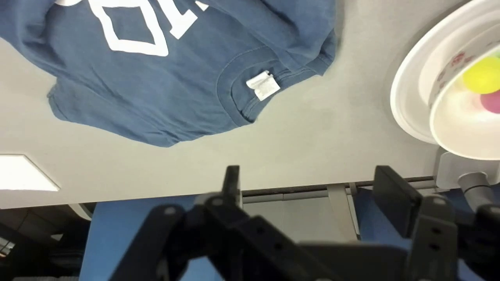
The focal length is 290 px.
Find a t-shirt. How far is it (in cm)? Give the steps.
Location: (153, 61)
Endpoints: (50, 73), (322, 73)
Apparent span = 322 - 50 = 272 px
Actual span ≈ 38.2 cm
Distance from the camera = focal length * actual span / apparent span = 290 * 38.2 / 272 = 40.7 cm
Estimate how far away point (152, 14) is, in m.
0.335
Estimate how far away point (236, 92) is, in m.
0.405
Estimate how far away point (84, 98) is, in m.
0.449
